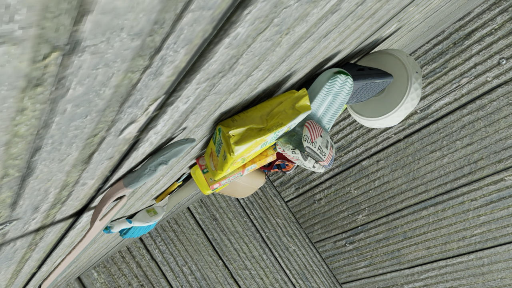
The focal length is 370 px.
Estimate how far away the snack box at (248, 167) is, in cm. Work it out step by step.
Edge pixels: (198, 187), (274, 145)
True span ≈ 18.7 cm
Span in the image = √((274 - 198)² + (187 - 145)²) = 87 px
Depth = focal length × true span / span in the image = 370 × 18.7 / 87 = 79.5 cm
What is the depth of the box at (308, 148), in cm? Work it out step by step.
Edge pixels: (289, 131), (331, 165)
True span ≈ 10.9 cm
Span in the image = √((331 - 289)² + (165 - 131)²) = 54 px
Depth = focal length × true span / span in the image = 370 × 10.9 / 54 = 74.7 cm
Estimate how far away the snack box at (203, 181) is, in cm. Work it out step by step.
Edge pixels: (190, 169), (221, 189)
True span ≈ 8.6 cm
Span in the image = √((221 - 190)² + (189 - 169)²) = 37 px
Depth = focal length × true span / span in the image = 370 × 8.6 / 37 = 86.0 cm
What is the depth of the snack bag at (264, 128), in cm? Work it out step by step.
Edge pixels: (205, 161), (308, 97)
True span ≈ 21.8 cm
Span in the image = √((308 - 205)² + (161 - 97)²) = 121 px
Depth = focal length × true span / span in the image = 370 × 21.8 / 121 = 66.7 cm
